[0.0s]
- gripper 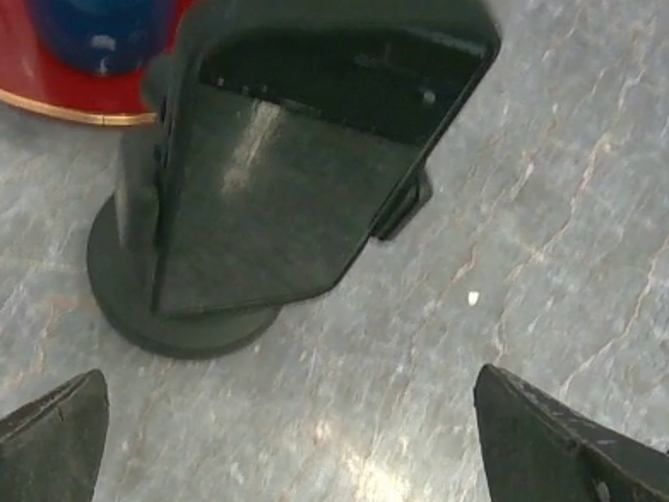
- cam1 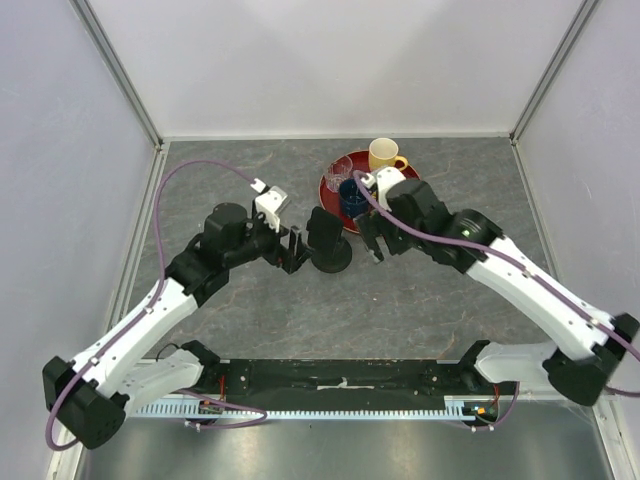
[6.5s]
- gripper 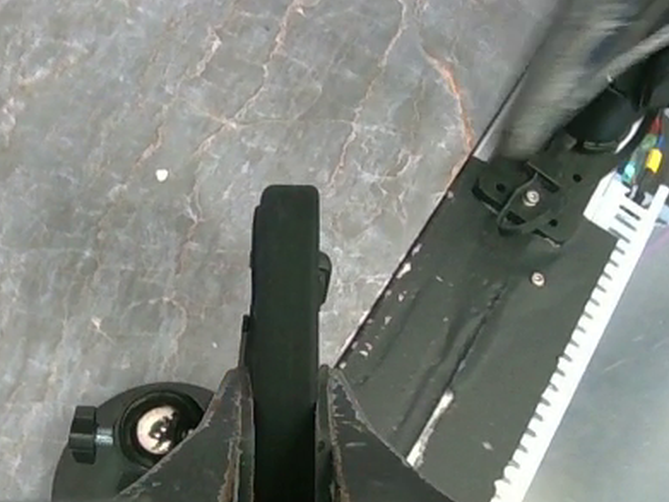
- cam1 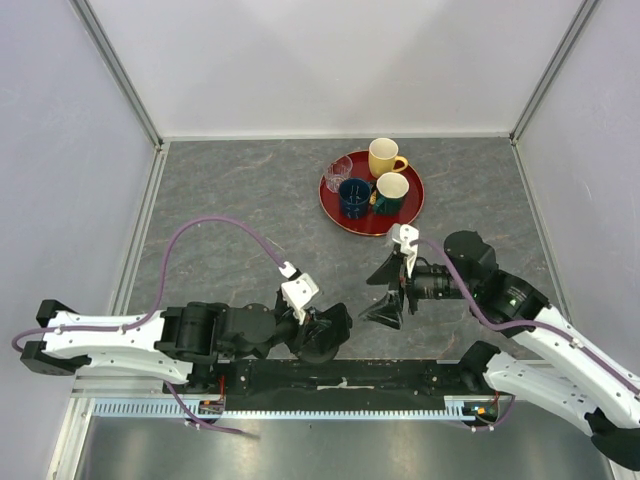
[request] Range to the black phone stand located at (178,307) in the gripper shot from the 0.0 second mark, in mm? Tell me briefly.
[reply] Roughly 249mm from the viewpoint.
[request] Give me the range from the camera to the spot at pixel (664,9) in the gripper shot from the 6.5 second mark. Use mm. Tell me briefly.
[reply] Somewhere near 133mm.
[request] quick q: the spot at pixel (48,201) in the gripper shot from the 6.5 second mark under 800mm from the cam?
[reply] yep
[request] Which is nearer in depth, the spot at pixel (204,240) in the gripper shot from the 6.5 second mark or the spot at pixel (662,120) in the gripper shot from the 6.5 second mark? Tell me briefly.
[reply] The spot at pixel (204,240) in the gripper shot from the 6.5 second mark, I think.
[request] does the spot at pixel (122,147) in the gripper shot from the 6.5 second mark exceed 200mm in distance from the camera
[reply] yep
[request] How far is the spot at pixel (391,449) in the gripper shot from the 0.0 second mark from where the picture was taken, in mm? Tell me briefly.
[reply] The depth is 364mm.
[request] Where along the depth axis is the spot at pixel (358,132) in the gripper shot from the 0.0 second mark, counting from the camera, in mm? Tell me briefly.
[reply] Around 175mm.
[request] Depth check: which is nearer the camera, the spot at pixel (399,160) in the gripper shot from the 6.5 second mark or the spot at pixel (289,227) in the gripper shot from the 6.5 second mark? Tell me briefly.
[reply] Closer: the spot at pixel (289,227) in the gripper shot from the 6.5 second mark
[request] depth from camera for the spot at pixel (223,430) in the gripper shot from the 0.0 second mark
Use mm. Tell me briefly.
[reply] Estimated at 345mm.
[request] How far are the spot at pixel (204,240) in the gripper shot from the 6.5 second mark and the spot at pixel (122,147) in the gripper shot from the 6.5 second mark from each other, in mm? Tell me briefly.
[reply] That's roughly 77mm.
